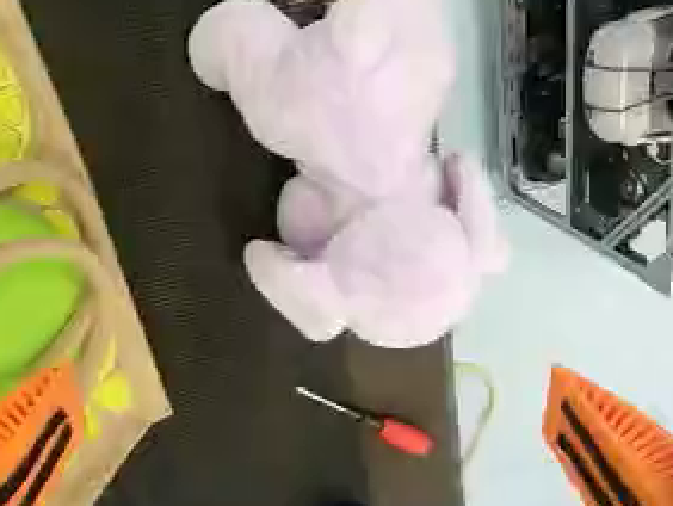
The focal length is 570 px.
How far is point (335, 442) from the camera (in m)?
0.651
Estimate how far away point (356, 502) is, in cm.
68.8
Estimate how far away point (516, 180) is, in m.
1.251
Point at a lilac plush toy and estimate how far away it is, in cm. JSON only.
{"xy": [385, 251], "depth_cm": 39.0}
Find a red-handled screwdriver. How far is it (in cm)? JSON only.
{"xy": [397, 435], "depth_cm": 63.8}
